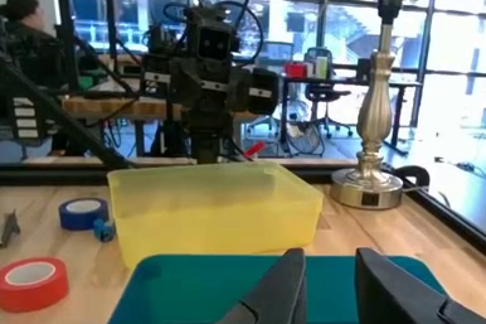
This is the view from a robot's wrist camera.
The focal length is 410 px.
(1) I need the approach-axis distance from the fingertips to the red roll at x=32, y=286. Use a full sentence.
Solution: In the pointing direction, the distance still to close between the jaws and the red roll at x=32, y=286 is 9.0 inches.
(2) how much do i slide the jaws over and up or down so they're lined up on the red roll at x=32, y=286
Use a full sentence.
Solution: The planar move that aligns the end effector with the red roll at x=32, y=286 is 10.3 inches to the left and 5.9 inches down.
